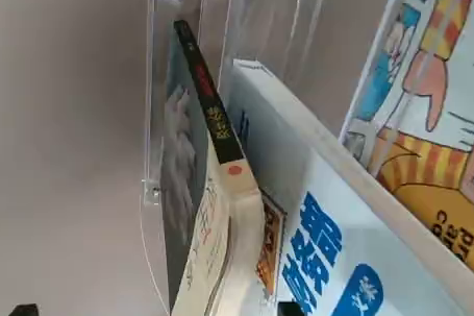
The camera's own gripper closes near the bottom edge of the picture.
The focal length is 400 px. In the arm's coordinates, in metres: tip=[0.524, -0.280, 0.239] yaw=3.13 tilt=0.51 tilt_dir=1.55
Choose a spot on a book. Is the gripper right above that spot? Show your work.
Book: at (211, 202)
Going straight down, the gripper lands at: (173, 108)
Offset right in the picture: about 0.021 m
Offset up in the picture: about 0.009 m (measured in the arm's xy plane; from this camera angle, the point appears below the landing spot)
Picture right, in the arm's axes = (cos(yaw), sin(yaw)) = (cos(3.13), sin(3.13)) = (-1.000, 0.012)
Picture up, in the arm's axes = (-sin(yaw), cos(yaw)) = (-0.012, -1.000)
Move = offset right * picture right + offset up * picture up = 0.021 * (-1.000, 0.012) + 0.009 * (-0.012, -1.000) = (-0.021, -0.009) m
Goal = tip + move = (0.524, -0.280) + (-0.021, -0.009) = (0.503, -0.289) m
Length of the move = sqrt((-0.021)^2 + (-0.009)^2) = 0.023 m
Lined up (within 0.02 m)? 0.023 >= 0.02, so no
